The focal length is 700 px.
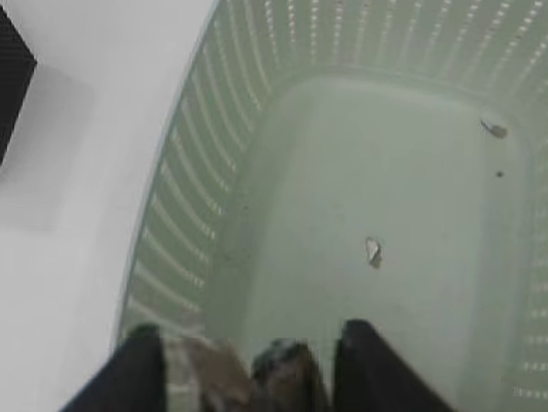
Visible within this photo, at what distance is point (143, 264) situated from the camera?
0.220 m

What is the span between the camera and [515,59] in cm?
29.7

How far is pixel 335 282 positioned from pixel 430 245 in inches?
1.76

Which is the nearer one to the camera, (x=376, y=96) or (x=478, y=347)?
(x=478, y=347)

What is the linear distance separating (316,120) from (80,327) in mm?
140

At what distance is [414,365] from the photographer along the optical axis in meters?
0.290

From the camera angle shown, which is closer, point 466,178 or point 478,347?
point 478,347

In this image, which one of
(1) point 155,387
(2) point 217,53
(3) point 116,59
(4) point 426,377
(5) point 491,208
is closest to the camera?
(1) point 155,387

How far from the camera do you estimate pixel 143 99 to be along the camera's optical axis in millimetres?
332

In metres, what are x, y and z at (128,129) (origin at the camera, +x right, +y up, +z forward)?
(-0.069, 0.036, 0.327)

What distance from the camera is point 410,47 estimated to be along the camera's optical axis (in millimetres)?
309

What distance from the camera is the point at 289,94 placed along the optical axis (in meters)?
0.324

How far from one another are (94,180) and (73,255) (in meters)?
0.036

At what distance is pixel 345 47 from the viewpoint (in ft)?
1.039

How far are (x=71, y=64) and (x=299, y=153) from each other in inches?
4.75

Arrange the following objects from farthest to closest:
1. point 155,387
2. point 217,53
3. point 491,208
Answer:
point 491,208 → point 217,53 → point 155,387

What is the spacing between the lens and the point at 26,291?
302 millimetres

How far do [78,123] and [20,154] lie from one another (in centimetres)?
3.0

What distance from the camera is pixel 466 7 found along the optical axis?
282mm

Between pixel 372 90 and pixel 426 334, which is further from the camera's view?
pixel 372 90

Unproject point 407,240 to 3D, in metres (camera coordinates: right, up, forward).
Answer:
(0.058, -0.015, 0.306)

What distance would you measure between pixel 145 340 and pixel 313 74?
23.9 cm

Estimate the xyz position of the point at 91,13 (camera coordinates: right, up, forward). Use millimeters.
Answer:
(-91, 96, 347)
